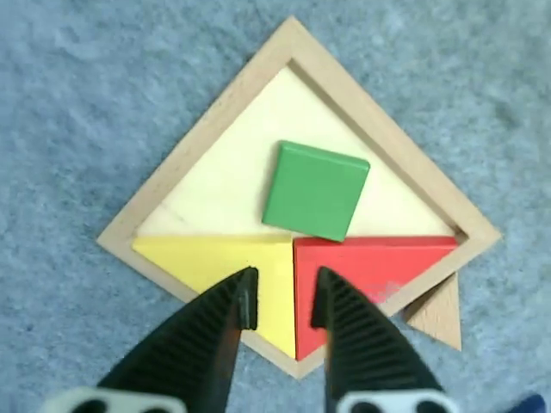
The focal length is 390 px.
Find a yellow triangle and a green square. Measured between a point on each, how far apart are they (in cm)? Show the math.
Yellow triangle: pixel (233, 258), depth ≈ 16.5 cm
Green square: pixel (313, 189), depth ≈ 14.9 cm
Difference across the image ≈ 4.4 cm
Depth difference = 16.5 - 14.9 = 1.6 cm
Straight-line distance = √(difference across the image² + depth difference²) = √(4.4² + 1.6²) = 4.7 cm
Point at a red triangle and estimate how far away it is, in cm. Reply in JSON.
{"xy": [362, 263], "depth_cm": 16.4}
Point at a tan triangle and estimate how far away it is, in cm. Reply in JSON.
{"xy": [438, 314], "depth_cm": 17.6}
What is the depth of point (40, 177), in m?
0.161
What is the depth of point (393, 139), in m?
0.142
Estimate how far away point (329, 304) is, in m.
0.108
